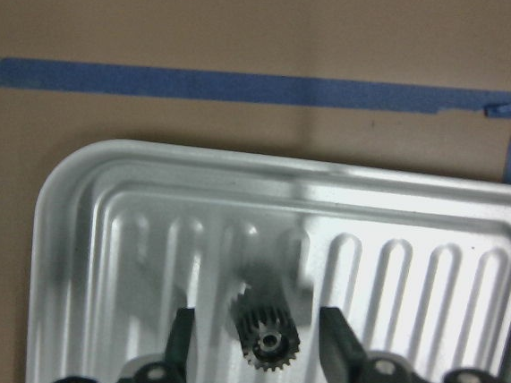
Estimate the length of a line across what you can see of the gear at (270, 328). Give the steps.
Physical span ≈ 2.0 cm
Edge pixels: (239, 337), (293, 323)
Span in the image = √((293 − 239)² + (337 − 323)²) = 56 px
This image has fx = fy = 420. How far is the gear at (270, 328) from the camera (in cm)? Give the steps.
Depth = focal length × physical span / span in the image = 420 × 2.0 / 56 = 15.0 cm
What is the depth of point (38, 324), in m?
0.149
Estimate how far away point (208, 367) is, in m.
0.158
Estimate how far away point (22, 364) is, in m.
0.161
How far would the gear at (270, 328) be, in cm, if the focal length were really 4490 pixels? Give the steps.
Depth = focal length × physical span / span in the image = 4490 × 2.0 / 56 = 160.4 cm
